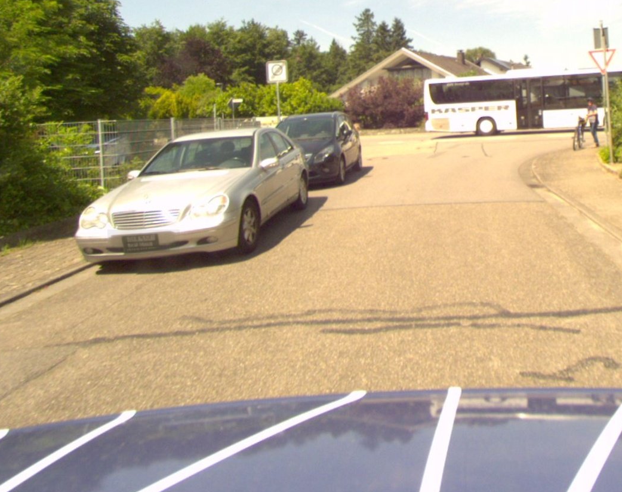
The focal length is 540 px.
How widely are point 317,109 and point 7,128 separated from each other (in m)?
35.7

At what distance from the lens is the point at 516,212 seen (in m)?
8.18

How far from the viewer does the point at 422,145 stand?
2438 cm

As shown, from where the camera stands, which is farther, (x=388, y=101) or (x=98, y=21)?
(x=388, y=101)

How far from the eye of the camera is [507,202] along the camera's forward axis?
9093mm

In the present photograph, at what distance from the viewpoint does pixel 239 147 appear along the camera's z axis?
7794 mm

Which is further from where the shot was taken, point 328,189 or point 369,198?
point 328,189

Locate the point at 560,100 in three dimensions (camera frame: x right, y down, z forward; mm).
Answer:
(11903, -6613, 23576)

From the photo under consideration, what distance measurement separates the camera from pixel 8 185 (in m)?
8.39

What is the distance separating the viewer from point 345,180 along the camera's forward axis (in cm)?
1409

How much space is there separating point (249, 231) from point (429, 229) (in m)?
2.37

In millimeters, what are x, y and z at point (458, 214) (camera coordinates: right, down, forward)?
(2330, -426, 8402)

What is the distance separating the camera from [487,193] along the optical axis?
406 inches

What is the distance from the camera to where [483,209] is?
28.1ft

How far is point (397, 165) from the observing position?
16.2 meters

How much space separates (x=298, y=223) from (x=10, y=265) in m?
3.53

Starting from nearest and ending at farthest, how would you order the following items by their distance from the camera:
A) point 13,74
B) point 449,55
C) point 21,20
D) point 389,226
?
point 389,226 < point 21,20 < point 13,74 < point 449,55

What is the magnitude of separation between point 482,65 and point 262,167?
6448cm

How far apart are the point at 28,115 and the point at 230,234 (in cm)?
396

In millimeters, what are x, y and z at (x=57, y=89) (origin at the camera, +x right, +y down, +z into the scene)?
(-7068, -4655, 17630)

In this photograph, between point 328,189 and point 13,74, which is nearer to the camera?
point 328,189

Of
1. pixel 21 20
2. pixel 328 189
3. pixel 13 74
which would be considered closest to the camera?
pixel 328 189

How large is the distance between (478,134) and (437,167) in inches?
514
